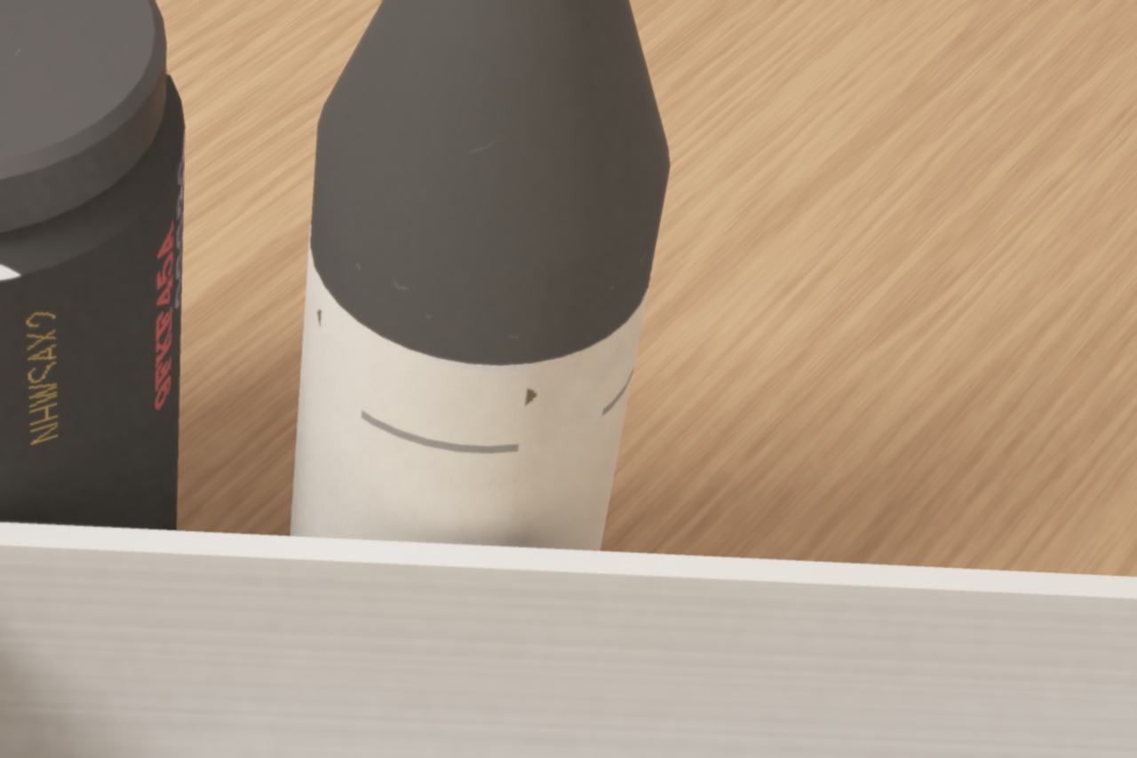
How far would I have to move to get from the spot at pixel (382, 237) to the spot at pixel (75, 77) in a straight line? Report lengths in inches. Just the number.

2.2

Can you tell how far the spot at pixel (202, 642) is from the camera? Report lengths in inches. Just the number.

18.6

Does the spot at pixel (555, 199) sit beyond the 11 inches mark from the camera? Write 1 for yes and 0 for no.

1

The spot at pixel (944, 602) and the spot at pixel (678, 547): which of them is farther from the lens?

spot at pixel (678, 547)

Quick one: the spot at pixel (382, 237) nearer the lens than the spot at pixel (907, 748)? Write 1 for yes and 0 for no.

1

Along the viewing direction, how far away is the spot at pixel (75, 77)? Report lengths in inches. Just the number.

17.0

